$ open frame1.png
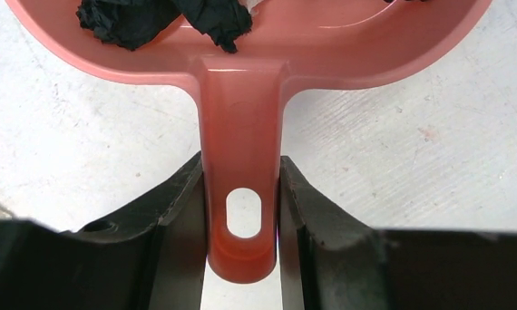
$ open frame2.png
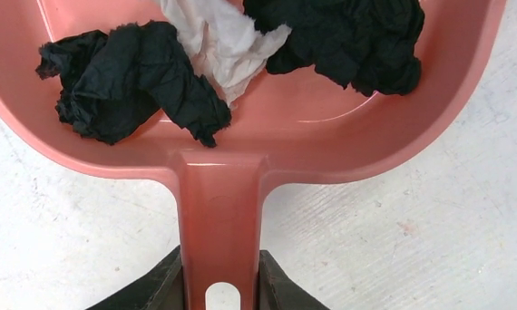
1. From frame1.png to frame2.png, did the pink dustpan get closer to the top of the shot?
no
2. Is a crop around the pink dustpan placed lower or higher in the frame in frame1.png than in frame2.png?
higher
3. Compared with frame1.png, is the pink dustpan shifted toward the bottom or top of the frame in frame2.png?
bottom
